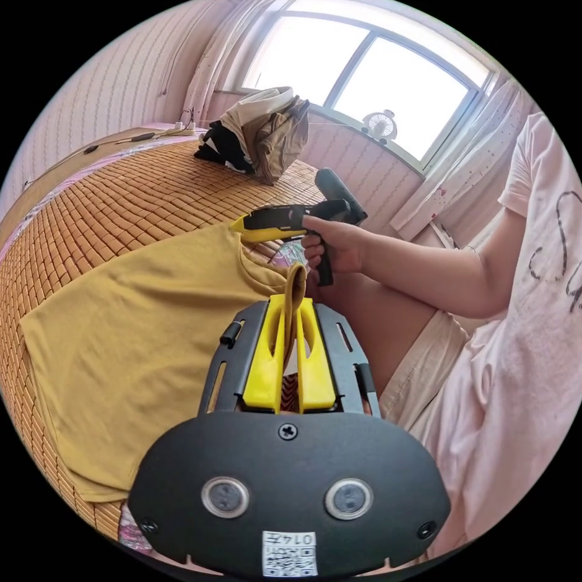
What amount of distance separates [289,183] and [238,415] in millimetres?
779

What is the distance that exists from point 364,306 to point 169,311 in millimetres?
301

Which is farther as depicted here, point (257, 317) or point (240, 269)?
point (240, 269)

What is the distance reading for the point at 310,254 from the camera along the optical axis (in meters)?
0.266

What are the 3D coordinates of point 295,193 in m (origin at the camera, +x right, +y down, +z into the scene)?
(0.014, -0.373, 0.605)

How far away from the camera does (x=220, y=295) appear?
26.8 cm

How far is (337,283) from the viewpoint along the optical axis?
0.305 m

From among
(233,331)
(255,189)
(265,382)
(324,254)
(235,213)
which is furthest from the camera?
(255,189)

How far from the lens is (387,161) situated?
1163mm

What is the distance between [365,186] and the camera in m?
1.415

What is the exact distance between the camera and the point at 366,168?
1.294 m

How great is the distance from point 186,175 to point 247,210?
1.024ft

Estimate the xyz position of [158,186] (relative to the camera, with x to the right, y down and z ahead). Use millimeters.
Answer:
(-412, -325, 385)

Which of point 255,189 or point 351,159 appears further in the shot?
point 351,159

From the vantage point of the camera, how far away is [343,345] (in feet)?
0.269

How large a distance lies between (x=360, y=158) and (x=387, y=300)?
1676 mm

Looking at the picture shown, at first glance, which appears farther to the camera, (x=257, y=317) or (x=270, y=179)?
(x=270, y=179)

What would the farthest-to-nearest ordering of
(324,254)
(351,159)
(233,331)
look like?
(351,159) > (324,254) > (233,331)

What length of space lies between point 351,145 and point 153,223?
1.727m

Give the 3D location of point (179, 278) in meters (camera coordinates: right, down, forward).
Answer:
(-0.185, -0.022, 0.255)

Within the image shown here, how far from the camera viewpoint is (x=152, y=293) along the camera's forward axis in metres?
0.223

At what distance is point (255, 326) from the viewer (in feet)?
0.301

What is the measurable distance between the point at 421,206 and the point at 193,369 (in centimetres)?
175.3
